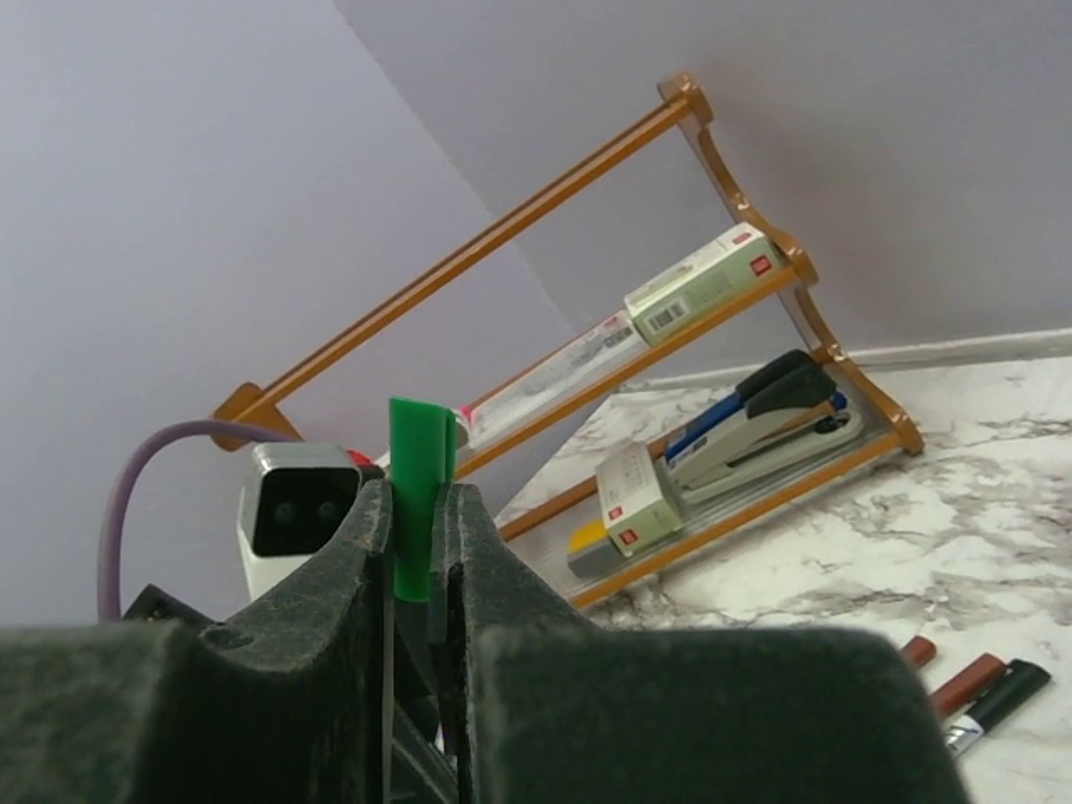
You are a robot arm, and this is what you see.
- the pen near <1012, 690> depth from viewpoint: 34 centimeters
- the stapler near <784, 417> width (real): 7 centimeters
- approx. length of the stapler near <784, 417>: 14 centimeters
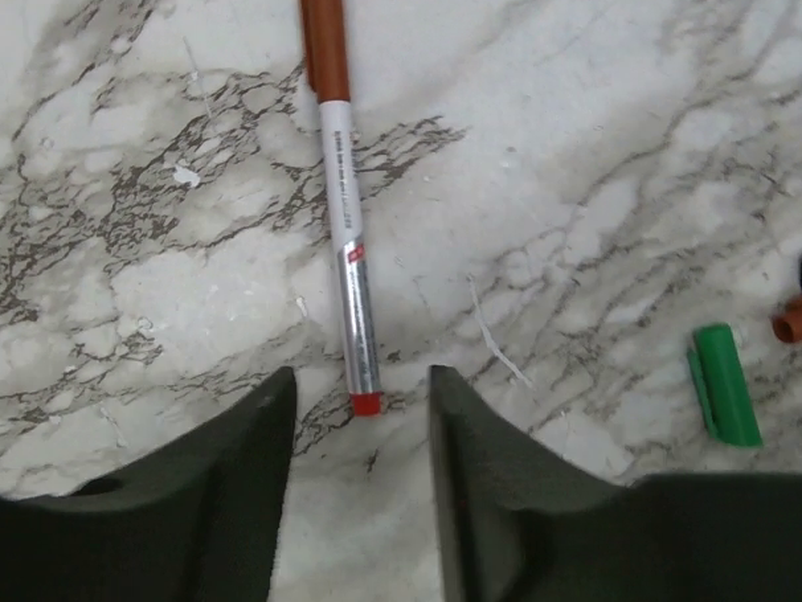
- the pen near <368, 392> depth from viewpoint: 18 centimeters
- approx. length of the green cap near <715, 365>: 4 centimeters
